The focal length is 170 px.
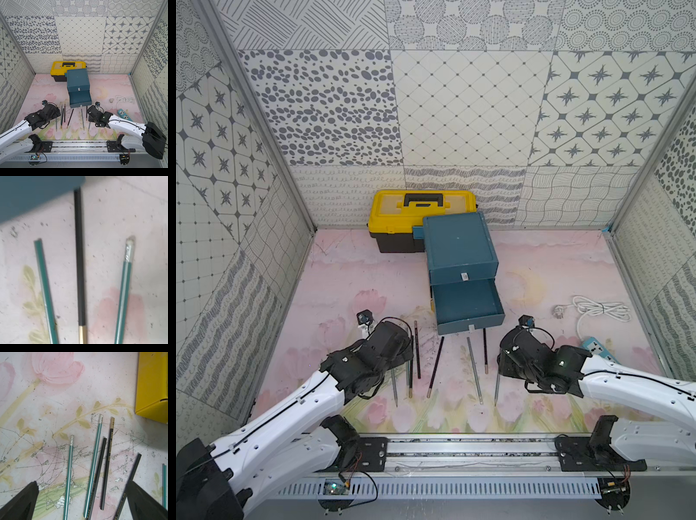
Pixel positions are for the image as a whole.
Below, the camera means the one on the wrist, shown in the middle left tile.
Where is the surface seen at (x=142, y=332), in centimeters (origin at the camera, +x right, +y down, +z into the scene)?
(5.3, 6.1, 14.5)

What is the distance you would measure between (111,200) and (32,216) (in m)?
0.092

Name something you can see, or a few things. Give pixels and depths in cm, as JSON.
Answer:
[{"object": "gold-tipped black pencil", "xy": [80, 263], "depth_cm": 17.2}, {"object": "teal striped pencil", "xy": [120, 317], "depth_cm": 15.2}]

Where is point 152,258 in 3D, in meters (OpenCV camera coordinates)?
(0.061, -0.001, 0.147)

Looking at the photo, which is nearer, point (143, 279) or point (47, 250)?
point (143, 279)

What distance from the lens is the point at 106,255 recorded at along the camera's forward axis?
0.545 feet

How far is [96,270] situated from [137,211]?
6.4cm

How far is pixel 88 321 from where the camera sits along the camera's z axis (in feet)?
0.550

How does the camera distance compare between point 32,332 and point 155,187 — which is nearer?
point 155,187

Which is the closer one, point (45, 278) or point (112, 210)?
point (112, 210)

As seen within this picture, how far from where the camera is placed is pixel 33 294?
0.199m

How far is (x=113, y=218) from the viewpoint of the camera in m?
0.166

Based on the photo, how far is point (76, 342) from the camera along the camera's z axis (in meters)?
0.171

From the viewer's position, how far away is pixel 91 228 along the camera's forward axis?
0.175m

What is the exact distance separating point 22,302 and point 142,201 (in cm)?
16.1

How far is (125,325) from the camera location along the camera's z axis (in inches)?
5.97

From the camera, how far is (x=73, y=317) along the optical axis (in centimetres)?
17.5

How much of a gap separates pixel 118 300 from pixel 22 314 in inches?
4.46
